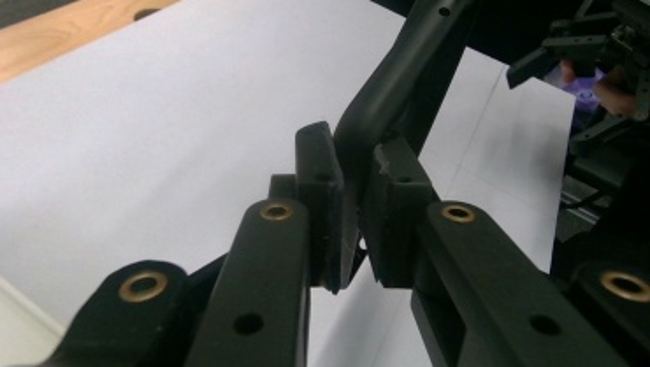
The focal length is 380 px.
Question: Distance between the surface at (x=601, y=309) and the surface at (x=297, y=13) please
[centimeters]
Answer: 52.6 centimeters

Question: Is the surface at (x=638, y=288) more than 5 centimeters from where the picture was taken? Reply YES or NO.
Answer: YES

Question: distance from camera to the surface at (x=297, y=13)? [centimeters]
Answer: 51.6 centimeters

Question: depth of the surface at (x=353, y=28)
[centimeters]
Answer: 52.3 centimeters

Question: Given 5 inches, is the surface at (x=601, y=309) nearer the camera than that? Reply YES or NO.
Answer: YES

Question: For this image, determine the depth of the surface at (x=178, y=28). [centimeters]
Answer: 43.9 centimeters

